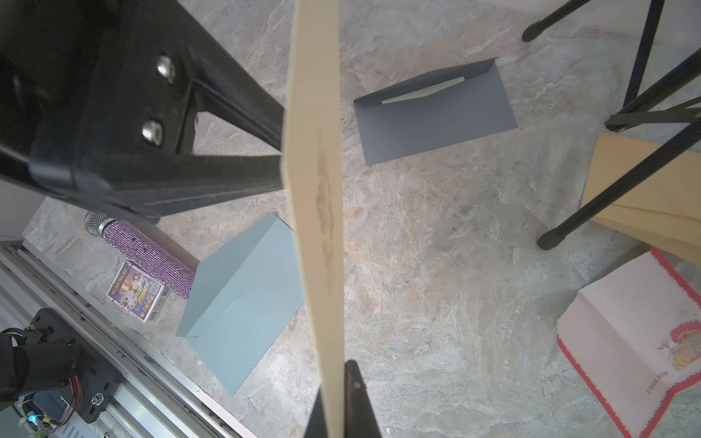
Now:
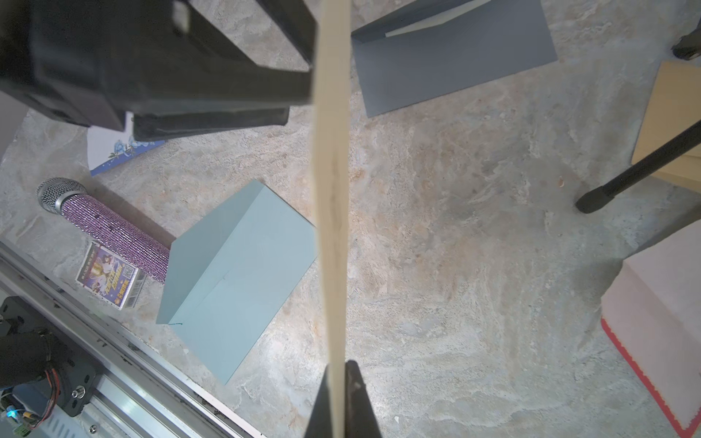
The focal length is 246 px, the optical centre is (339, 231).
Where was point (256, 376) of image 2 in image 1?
[261, 387]
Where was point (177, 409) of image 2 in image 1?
[187, 418]
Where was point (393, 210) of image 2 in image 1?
[387, 242]
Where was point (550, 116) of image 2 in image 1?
[514, 170]
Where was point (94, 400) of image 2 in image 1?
[110, 408]
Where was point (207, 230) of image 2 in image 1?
[228, 254]
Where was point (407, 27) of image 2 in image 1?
[399, 97]
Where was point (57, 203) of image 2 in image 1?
[100, 227]
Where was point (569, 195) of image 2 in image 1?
[531, 235]
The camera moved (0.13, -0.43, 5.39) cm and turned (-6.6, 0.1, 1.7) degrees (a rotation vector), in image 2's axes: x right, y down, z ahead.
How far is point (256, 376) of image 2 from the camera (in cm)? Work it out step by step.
In image 1: (261, 387)
Lens distortion: small, but non-square pixels can throw off triangulation
Depth by eye ~ 30.8 cm
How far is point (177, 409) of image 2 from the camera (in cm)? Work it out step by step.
In image 1: (187, 418)
Lens distortion: small, but non-square pixels can throw off triangulation
Depth by eye ~ 32.0 cm
